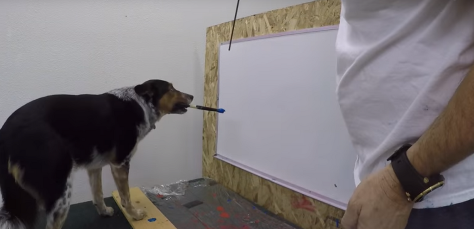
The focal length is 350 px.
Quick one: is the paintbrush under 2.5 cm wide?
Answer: Yes
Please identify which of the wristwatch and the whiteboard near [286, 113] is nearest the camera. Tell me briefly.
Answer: Should be the wristwatch.
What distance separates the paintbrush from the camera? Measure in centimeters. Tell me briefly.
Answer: 141.8 cm.
